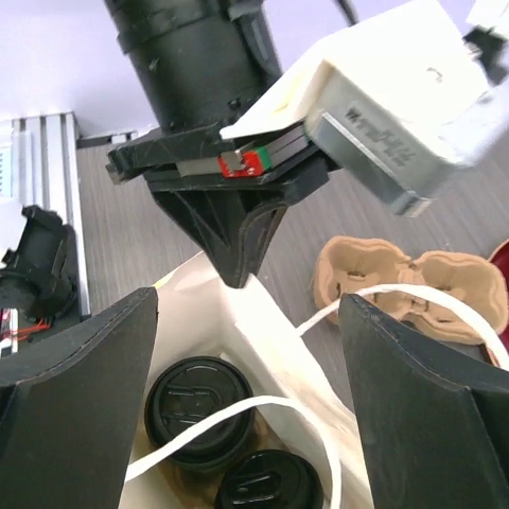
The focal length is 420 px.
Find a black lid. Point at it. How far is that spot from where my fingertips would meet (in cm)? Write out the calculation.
Where the fingertips would meet: at (246, 304), depth: about 14.9 cm
Black lid: at (269, 479), depth: about 33.7 cm
Ahead = object depth - fingertip depth = 33.7 - 14.9 = 18.8 cm
Right of the fingertips: about 1.6 cm
Down from the fingertips: about 16.7 cm
Straight-line distance = sqrt(ahead^2 + right^2 + down^2) = sqrt(18.8^2 + 1.6^2 + 16.7^2) = 25.2 cm
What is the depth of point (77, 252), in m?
0.533
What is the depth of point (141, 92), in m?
0.646
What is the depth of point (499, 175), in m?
0.631
